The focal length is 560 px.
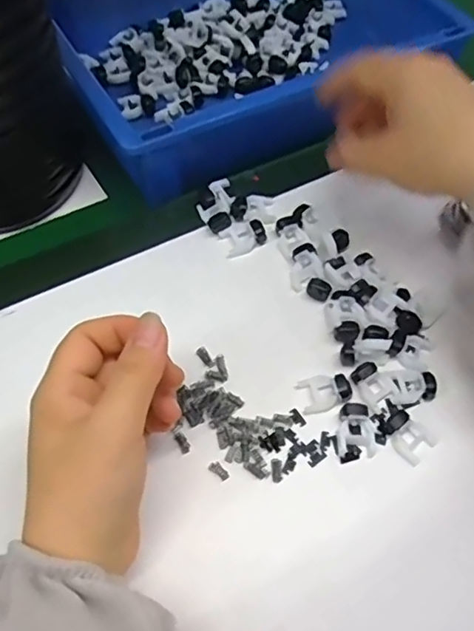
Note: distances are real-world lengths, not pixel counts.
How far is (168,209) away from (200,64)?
16.2 cm

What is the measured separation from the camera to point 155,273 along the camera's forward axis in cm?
41.9

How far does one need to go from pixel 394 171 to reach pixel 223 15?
0.286 meters

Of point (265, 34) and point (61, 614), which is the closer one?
point (61, 614)

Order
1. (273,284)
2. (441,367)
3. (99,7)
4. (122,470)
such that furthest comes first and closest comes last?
1. (99,7)
2. (273,284)
3. (441,367)
4. (122,470)

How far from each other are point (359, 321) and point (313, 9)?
1.151ft

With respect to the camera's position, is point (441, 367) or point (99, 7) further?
point (99, 7)

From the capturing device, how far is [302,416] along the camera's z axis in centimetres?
33.3

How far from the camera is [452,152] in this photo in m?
0.310

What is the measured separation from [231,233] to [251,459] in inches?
6.57

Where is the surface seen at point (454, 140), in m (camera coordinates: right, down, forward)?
(0.114, -0.091, 0.308)

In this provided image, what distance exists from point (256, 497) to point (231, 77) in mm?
358

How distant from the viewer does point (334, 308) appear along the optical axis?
1.204 feet

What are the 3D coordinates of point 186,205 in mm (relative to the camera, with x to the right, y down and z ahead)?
(-37, -79, 422)

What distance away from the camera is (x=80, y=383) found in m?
0.261

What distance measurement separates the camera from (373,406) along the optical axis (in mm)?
338

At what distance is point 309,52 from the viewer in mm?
521

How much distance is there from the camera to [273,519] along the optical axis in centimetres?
30.4

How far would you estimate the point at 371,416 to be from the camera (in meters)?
0.336

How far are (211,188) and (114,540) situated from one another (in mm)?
275

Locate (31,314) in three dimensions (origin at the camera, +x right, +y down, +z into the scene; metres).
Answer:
(-0.149, 0.000, 0.408)

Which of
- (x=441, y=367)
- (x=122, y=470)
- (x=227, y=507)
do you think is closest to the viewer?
(x=122, y=470)

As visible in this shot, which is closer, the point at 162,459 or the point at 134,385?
the point at 134,385
